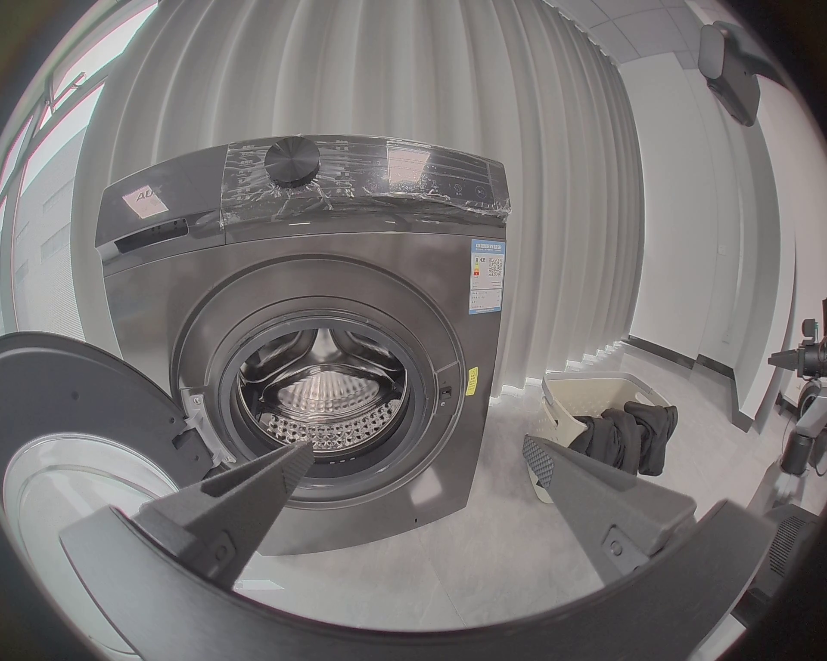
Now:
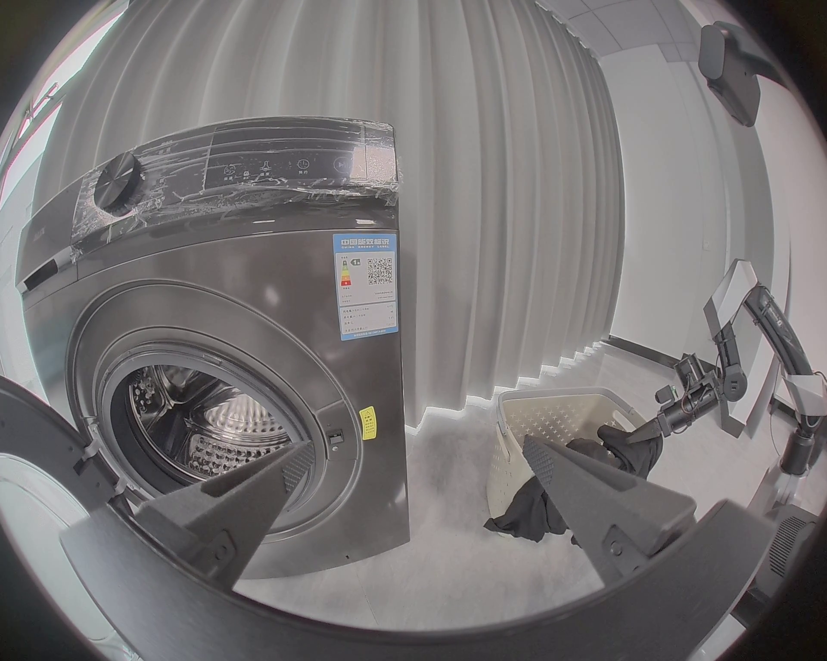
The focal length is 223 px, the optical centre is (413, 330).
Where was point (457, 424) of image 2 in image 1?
[494, 410]
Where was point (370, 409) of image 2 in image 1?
[475, 369]
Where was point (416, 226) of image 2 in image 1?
hidden
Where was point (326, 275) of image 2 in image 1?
[466, 267]
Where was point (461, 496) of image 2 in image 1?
[505, 470]
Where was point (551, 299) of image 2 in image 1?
[578, 298]
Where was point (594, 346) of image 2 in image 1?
[614, 345]
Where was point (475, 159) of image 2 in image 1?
[518, 171]
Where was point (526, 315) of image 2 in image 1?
[556, 312]
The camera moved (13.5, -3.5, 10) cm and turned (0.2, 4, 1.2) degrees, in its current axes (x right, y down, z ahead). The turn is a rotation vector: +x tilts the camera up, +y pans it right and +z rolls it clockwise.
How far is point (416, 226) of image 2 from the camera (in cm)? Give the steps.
Match in image 1: hidden, so can't triangulate
Depth ≈ 63.7 cm
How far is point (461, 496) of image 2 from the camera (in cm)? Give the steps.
Match in image 1: (505, 470)
Lens distortion: too large to triangulate
Depth ≈ 59.4 cm
